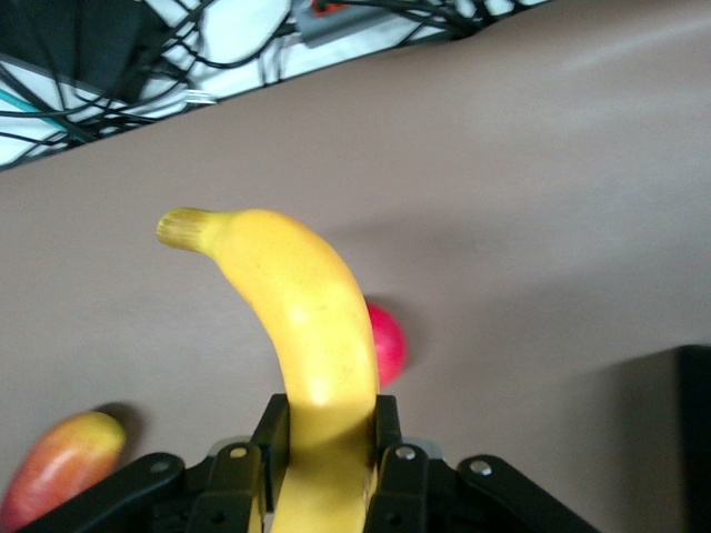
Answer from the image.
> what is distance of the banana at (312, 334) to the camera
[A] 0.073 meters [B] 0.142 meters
[B] 0.142 meters
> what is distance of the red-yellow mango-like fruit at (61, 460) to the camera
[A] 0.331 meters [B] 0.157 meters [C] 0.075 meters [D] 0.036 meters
[A] 0.331 meters
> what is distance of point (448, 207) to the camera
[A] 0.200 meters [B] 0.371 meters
[B] 0.371 meters
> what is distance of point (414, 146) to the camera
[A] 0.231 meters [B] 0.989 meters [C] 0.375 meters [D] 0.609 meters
[C] 0.375 meters
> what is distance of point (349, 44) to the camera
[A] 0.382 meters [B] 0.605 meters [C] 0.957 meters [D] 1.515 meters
[A] 0.382 meters
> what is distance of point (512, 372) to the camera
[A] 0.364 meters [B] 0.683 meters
[A] 0.364 meters
